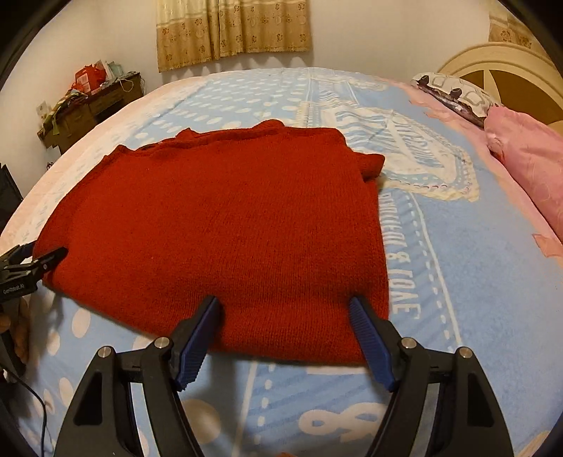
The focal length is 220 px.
From the camera, how far is the spot at pixel <194, 66>? No need to be exact.
Answer:
About 59in.
Who's closer to the camera, the spot at pixel <202, 407> or the spot at pixel <348, 176>?
Answer:
The spot at pixel <202, 407>.
Estimate the extra distance from the camera to the spot at pixel <267, 121> compared with the spot at pixel <434, 236>. No need to be exact.
Answer:
About 5in.
For my depth test, please say which of the spot at pixel <149, 81> and the spot at pixel <353, 157> is the farther object.
Answer:
The spot at pixel <149, 81>.
Distance from the spot at pixel <267, 121> to the spot at pixel <194, 66>? No need to be exact.
Answer:
About 87in.
